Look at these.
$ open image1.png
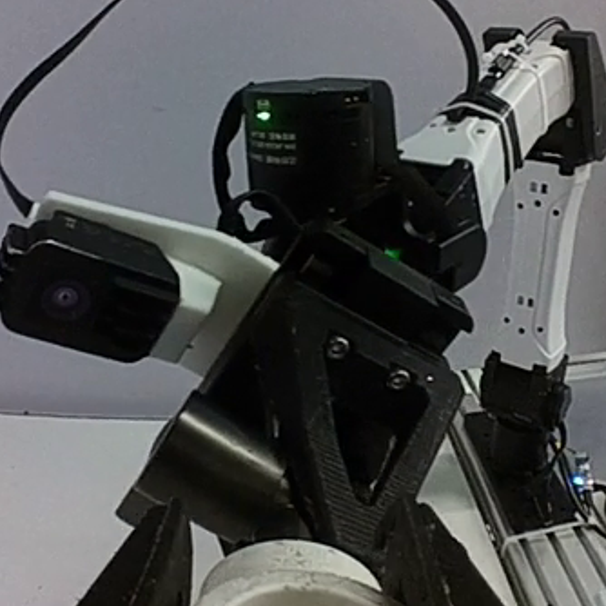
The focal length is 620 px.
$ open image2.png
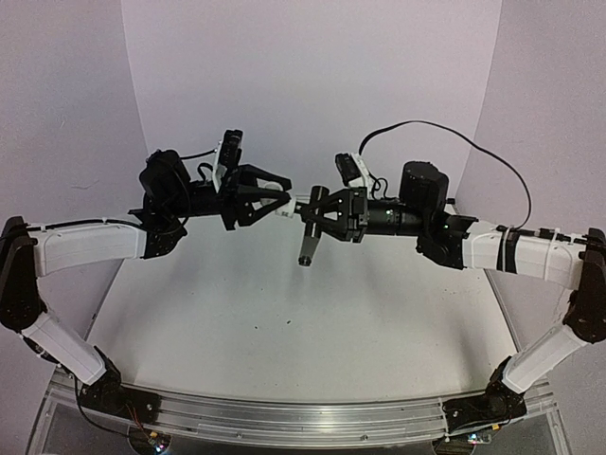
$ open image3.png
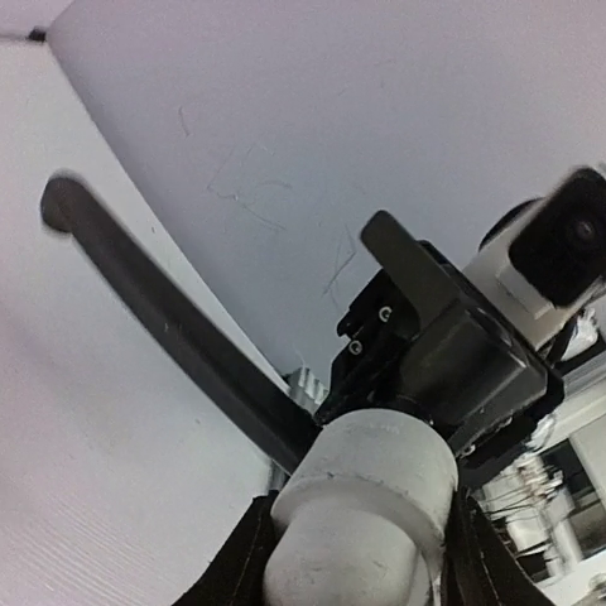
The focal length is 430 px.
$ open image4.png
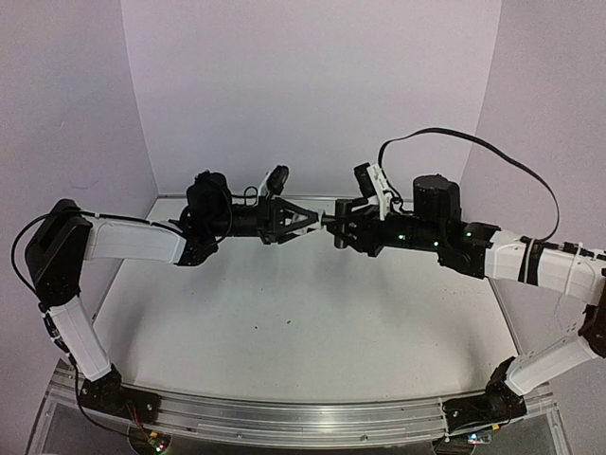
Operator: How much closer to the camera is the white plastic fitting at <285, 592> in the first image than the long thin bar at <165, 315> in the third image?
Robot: 0.08 m
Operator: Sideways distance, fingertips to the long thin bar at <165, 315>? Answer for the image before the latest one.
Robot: Left 0.08 m
